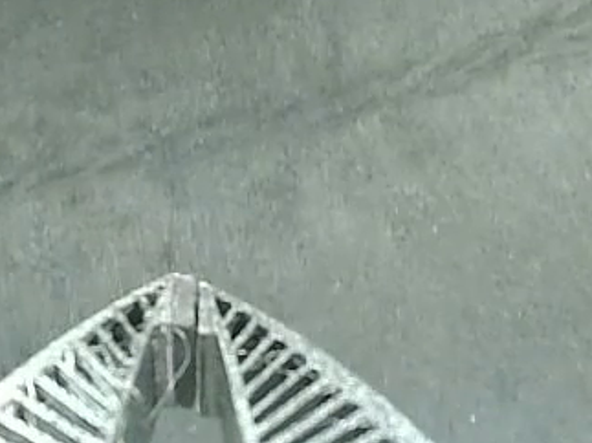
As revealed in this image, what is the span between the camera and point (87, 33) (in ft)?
0.779

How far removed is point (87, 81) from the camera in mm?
229

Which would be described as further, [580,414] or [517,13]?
[517,13]

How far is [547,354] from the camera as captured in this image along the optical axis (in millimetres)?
189

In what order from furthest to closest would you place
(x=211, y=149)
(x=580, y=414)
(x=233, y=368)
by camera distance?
1. (x=211, y=149)
2. (x=580, y=414)
3. (x=233, y=368)

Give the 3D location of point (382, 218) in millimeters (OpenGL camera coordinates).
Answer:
(21, 1, -205)

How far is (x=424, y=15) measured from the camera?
23.3 centimetres

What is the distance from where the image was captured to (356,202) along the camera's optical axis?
20.7 centimetres

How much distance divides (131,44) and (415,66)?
0.263ft

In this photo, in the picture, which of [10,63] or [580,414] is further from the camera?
[10,63]

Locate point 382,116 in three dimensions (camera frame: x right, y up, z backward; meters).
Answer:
(0.022, 0.027, -0.218)

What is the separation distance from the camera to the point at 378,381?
0.614 feet

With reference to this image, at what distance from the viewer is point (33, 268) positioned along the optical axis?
0.662 ft

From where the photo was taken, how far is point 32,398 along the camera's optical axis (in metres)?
0.101

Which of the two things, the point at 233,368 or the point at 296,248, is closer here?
the point at 233,368

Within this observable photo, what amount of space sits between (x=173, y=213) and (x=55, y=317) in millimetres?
38

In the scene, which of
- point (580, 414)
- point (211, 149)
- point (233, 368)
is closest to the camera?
point (233, 368)

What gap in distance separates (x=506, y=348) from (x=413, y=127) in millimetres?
60

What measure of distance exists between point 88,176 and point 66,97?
0.092 ft

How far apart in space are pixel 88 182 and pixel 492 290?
0.103 meters

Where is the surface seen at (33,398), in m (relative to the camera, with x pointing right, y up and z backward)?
(-0.032, -0.022, -0.101)

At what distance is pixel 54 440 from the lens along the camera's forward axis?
0.095 m

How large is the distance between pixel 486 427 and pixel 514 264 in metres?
0.038
